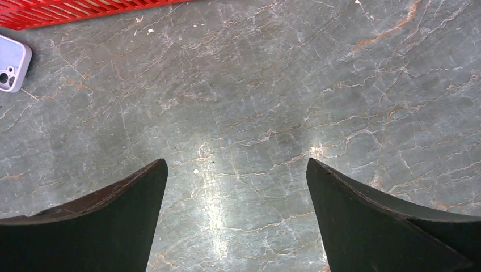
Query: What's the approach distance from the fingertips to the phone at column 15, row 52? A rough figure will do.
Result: About 10 inches, forward only.
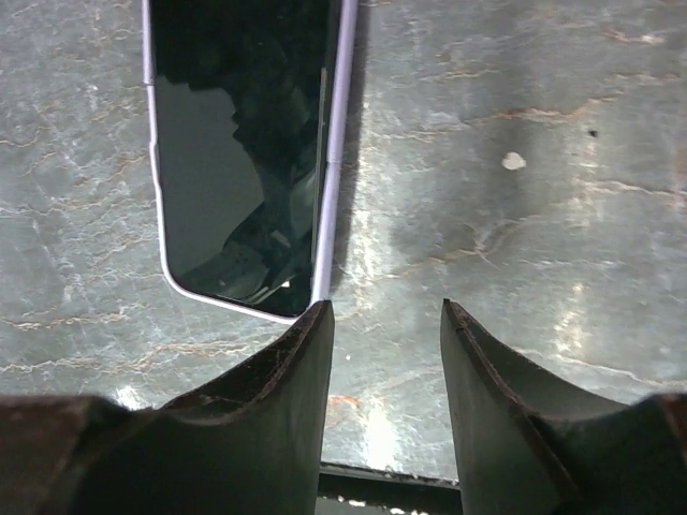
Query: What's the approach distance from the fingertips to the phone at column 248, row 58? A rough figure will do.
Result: About 3 inches, forward only.
